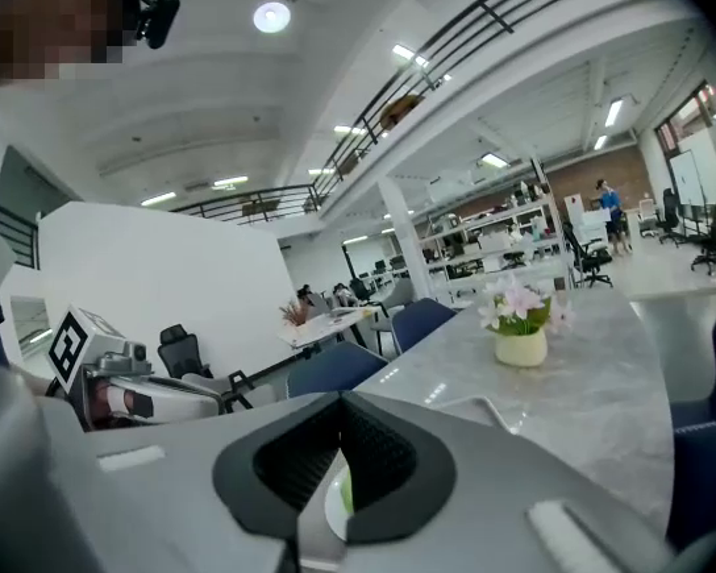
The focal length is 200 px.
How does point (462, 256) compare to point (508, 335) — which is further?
point (462, 256)

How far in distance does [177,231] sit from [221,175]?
4.214 meters

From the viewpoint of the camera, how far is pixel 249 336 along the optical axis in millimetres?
2570

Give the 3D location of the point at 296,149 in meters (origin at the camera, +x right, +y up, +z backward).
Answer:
(-1.651, 3.865, -4.840)

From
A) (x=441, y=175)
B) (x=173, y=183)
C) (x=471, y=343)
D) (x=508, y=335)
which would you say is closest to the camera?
(x=508, y=335)

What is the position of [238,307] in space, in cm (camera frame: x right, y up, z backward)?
(-170.0, -29.2, -255.3)

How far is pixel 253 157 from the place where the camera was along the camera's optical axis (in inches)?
194.18

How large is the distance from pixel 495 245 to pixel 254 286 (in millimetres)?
3324

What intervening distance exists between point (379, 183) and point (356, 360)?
3.229m

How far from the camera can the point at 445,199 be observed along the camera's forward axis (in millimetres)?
2518

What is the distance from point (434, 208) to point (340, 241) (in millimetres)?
3533

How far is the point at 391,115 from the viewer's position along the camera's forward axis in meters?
2.802

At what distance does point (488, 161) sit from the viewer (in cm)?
313.1

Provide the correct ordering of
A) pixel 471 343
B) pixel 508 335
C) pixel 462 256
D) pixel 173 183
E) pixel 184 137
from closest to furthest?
pixel 508 335 < pixel 471 343 < pixel 462 256 < pixel 184 137 < pixel 173 183

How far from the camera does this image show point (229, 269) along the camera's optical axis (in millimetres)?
2574

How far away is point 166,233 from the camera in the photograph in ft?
6.815

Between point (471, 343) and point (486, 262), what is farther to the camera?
point (486, 262)

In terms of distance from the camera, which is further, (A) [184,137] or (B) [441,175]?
(A) [184,137]

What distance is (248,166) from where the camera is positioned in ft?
16.965

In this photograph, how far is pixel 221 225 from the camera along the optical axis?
2.600m

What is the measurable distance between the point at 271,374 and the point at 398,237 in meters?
2.979

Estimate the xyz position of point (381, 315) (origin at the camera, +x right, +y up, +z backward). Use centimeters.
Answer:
(26.3, -32.7, -223.4)

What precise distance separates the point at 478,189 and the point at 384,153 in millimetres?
1505
